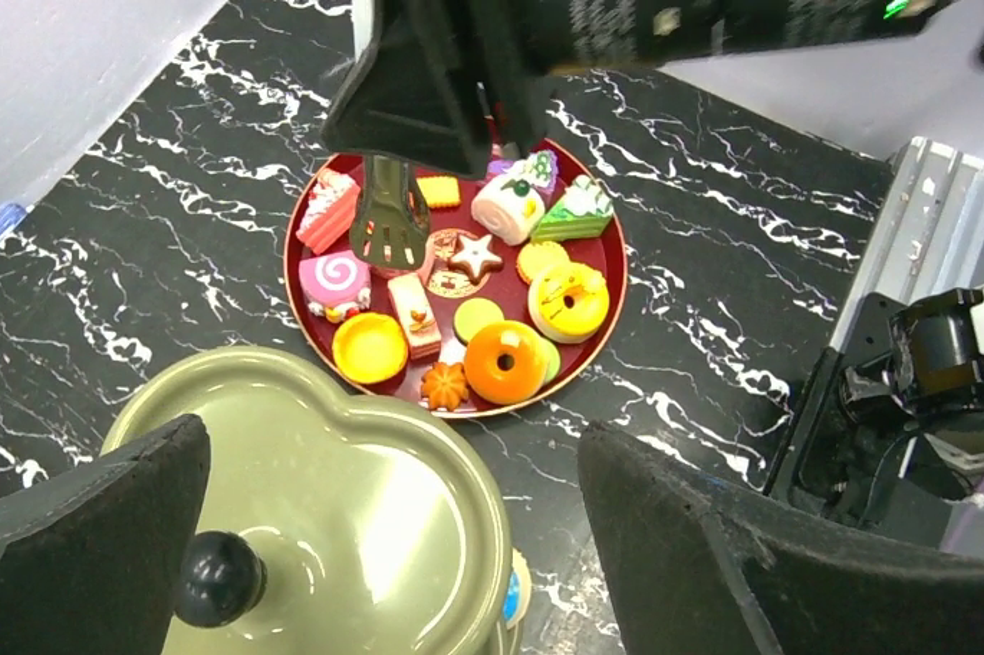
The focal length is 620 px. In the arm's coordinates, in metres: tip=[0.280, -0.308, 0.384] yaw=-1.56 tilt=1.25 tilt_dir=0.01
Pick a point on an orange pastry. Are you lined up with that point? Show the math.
Orange pastry: at (503, 358)
Where the gripper would land if lowered straight down: (393, 497)
Offset right in the image ~ 0.087 m
Offset up in the image ~ 0.142 m
Image right, in the arm's axes = (cos(yaw), sin(yaw)) = (cos(-1.56), sin(-1.56)) = (0.011, -1.000)
Image up, in the arm's axes = (-sin(yaw), cos(yaw)) = (1.000, 0.011)
Move = offset right * image right + offset up * image up = 0.087 * (0.011, -1.000) + 0.142 * (1.000, 0.011) = (0.143, -0.085) m
Target = tip + move = (0.280, -0.308) + (0.143, -0.085) = (0.423, -0.393) m
Distance to move = sqrt(0.143**2 + (-0.085)**2) = 0.166 m
Lined up (within 0.02 m)? 0.166 >= 0.02, so no
